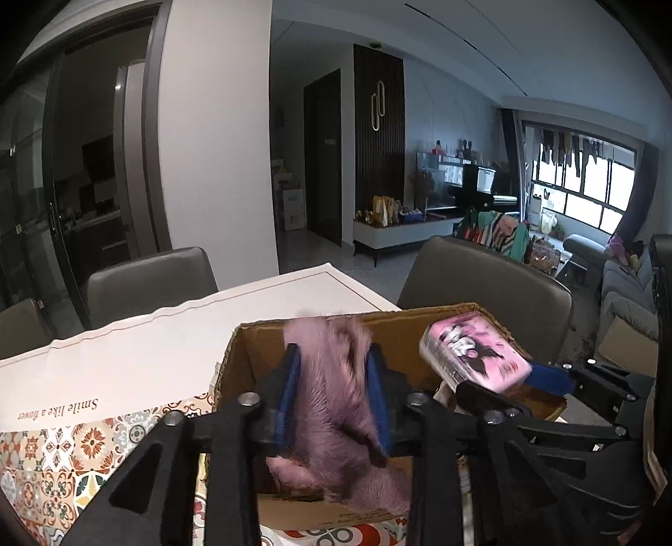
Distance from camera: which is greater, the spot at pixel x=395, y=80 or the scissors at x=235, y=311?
This photo doesn't show any scissors.
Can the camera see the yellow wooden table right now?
no
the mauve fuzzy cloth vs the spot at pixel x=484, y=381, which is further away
the spot at pixel x=484, y=381
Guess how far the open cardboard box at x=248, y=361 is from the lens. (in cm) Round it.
22 cm
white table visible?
yes
